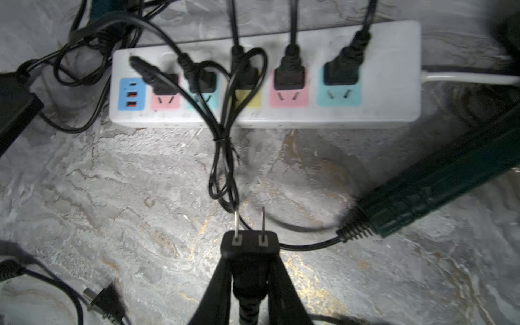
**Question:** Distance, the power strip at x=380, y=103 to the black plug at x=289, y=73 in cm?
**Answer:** 7.8cm

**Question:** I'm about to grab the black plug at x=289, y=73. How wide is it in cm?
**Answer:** 2.0cm

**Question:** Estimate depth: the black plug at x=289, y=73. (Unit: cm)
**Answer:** 14.7cm

